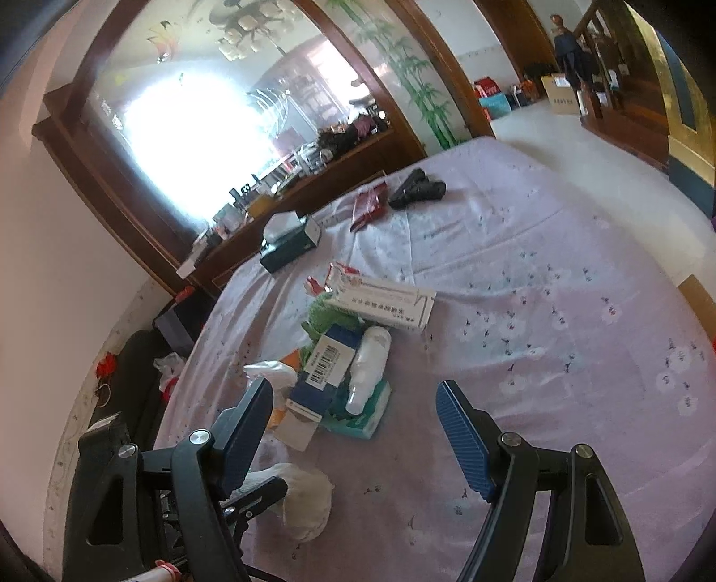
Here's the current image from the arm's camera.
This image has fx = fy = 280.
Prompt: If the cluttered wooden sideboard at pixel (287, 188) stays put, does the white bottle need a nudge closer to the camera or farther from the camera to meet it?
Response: farther

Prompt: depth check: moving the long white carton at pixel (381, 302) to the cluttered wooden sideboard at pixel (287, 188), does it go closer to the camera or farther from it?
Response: farther

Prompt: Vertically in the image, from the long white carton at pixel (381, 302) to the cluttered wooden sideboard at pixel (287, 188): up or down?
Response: up

